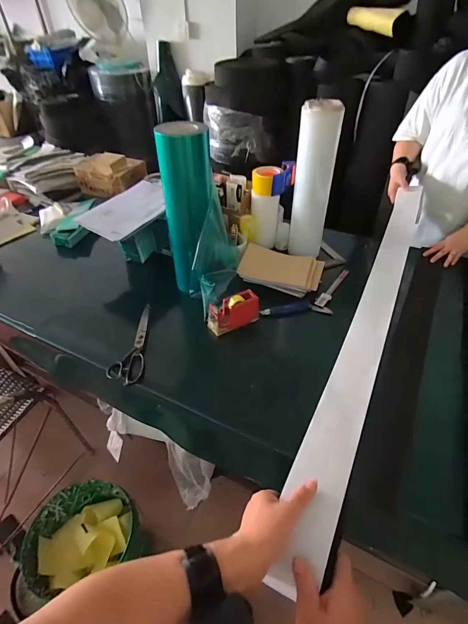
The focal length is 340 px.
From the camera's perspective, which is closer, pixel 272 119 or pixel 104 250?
pixel 104 250

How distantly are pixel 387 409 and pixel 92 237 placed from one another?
3.839ft

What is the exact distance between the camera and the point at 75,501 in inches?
42.28

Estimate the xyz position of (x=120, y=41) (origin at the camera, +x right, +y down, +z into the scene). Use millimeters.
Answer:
(-749, -1795, 2219)

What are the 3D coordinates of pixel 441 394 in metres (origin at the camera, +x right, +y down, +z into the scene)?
(0.572, 0.226, 0.923)

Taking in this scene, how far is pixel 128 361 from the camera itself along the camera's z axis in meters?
0.820

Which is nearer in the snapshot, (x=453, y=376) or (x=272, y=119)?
(x=453, y=376)

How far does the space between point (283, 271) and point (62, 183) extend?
999 mm

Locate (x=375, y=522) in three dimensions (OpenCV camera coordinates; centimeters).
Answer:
(39.6, 59.2, 94.1)

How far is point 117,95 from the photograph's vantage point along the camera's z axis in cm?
229.8

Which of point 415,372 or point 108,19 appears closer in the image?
point 415,372

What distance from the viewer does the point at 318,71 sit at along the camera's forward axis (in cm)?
157.3

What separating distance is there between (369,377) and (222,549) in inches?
15.19

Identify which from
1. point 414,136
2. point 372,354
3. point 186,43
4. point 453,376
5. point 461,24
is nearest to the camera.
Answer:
point 372,354

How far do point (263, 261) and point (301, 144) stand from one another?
0.366 m

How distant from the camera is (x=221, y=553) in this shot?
38.2 cm

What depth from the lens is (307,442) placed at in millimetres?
522

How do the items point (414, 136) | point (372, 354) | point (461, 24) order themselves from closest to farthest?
point (372, 354), point (414, 136), point (461, 24)

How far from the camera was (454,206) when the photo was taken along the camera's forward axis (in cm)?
112.6

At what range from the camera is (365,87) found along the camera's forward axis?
146.7cm

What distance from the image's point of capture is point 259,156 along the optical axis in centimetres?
172.1

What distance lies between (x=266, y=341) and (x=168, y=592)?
87.2 centimetres

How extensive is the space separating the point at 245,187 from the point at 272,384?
694 millimetres
